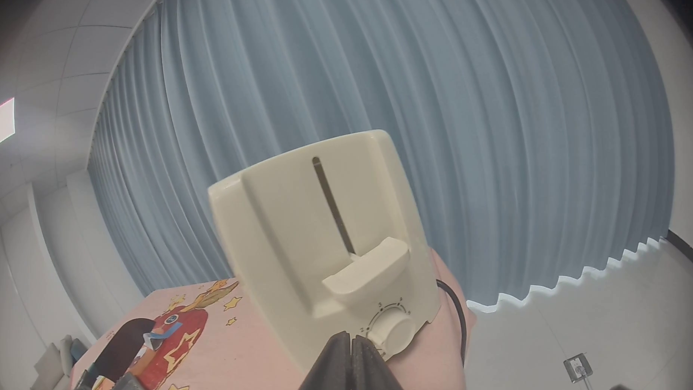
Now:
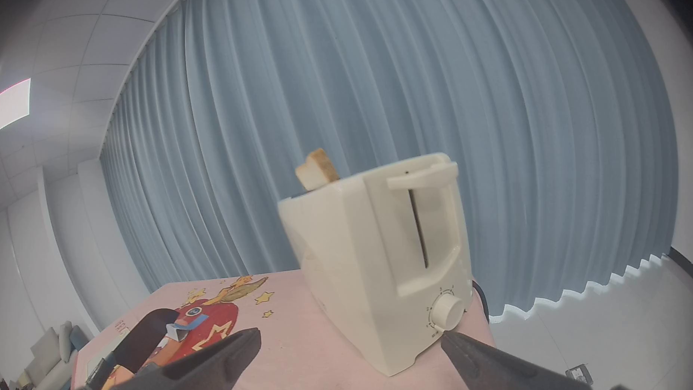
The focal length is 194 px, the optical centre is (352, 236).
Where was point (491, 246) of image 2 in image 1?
[482, 235]
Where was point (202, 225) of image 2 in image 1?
[189, 229]
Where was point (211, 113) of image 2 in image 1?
[189, 115]
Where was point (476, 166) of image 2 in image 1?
[461, 152]
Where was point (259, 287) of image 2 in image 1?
[231, 292]
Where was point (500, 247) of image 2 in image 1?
[491, 236]
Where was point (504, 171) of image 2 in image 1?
[491, 156]
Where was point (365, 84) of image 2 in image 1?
[339, 73]
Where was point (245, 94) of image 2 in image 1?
[220, 93]
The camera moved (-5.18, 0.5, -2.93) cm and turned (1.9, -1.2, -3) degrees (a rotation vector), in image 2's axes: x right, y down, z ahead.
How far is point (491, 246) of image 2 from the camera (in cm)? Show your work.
Match in image 1: (482, 235)
Lens distortion: too large to triangulate
Estimated depth ~ 77.7 cm
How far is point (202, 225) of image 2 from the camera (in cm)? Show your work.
Match in image 1: (189, 229)
Lens distortion: too large to triangulate
Estimated depth ~ 117.7 cm
